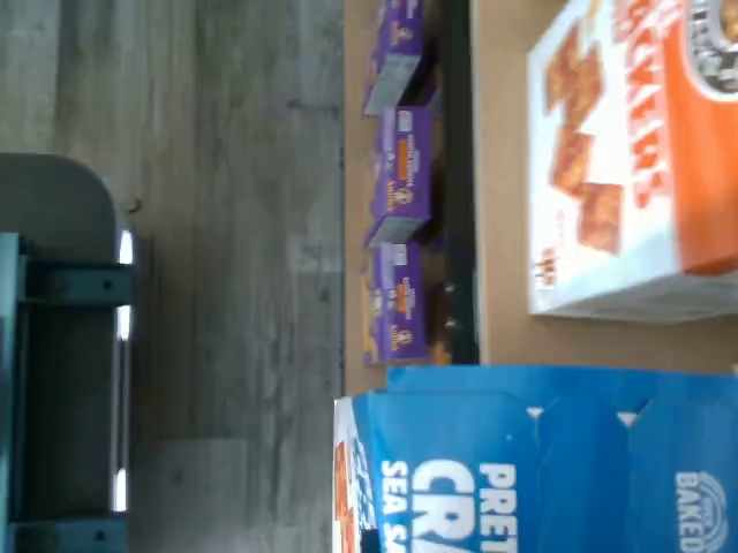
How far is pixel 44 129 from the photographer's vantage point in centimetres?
103.9

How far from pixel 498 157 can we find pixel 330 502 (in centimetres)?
76.6

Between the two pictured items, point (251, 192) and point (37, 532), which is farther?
point (251, 192)

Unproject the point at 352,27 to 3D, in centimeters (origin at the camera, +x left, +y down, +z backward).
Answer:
(4.1, -40.6, -108.1)

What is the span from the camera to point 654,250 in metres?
0.24

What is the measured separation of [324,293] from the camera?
1.06m

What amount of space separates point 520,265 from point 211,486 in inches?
30.29

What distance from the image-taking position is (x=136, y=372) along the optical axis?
3.296ft

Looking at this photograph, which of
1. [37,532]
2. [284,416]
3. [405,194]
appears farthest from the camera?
[284,416]

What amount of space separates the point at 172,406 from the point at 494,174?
2.529 feet

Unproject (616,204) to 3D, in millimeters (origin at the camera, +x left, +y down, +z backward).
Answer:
(-89, -32, -263)

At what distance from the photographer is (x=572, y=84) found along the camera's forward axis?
307 millimetres

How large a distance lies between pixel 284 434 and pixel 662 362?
0.74m

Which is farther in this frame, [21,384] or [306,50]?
[306,50]

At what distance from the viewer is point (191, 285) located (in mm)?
1037

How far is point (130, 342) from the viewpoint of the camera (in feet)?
2.43

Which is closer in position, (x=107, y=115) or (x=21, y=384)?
(x=21, y=384)

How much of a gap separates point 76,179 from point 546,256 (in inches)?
20.69

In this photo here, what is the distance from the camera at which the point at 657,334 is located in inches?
14.02

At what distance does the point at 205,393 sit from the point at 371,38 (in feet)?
1.84

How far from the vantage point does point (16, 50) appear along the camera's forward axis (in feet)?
3.45

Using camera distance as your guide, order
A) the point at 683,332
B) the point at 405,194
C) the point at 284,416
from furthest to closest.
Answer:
1. the point at 284,416
2. the point at 405,194
3. the point at 683,332

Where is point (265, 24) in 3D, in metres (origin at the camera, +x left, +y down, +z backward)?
(0.182, -0.424, -1.122)
